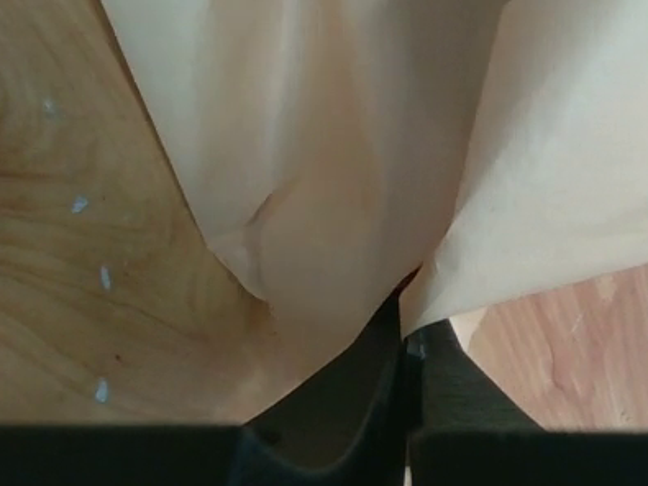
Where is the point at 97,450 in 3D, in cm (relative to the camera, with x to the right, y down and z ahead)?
(-1.0, 1.0, 3.5)

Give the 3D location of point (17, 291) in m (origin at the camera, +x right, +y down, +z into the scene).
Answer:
(-0.048, 0.007, 0.122)

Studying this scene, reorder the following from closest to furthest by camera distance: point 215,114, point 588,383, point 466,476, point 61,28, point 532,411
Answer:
point 466,476, point 61,28, point 215,114, point 532,411, point 588,383

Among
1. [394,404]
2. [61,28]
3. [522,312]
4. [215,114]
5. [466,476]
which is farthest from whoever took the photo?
[522,312]

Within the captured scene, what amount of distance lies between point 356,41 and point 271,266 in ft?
0.164

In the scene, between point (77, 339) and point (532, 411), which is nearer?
point (77, 339)

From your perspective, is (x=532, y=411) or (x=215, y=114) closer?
(x=215, y=114)

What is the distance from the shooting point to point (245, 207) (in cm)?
14.5

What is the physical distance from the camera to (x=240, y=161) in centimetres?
14.1

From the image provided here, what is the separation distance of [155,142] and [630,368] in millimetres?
271

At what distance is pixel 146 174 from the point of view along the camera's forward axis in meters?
0.131

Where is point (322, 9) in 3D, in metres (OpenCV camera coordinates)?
(0.000, -0.046, 0.139)

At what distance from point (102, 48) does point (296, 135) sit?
0.041 metres

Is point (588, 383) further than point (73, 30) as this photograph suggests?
Yes

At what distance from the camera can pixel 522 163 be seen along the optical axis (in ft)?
0.346

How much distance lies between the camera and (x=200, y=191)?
0.454 ft

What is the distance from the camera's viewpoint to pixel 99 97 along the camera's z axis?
12.2 centimetres

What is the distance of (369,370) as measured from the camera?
98 mm

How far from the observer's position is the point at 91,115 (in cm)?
12.1

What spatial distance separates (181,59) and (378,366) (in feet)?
0.215

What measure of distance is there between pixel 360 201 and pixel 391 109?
0.022 meters

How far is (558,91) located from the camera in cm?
10.0

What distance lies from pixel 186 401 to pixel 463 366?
70 mm
